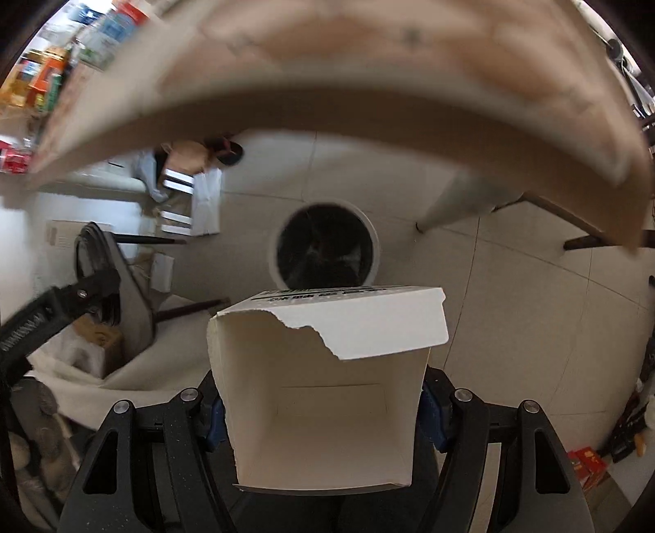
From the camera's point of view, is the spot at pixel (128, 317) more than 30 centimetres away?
yes
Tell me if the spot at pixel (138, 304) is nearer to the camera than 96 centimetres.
yes
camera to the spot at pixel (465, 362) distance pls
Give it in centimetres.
72.9
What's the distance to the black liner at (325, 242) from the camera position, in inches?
28.5
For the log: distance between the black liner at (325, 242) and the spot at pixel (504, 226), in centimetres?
60.8
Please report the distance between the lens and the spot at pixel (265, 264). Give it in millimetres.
867
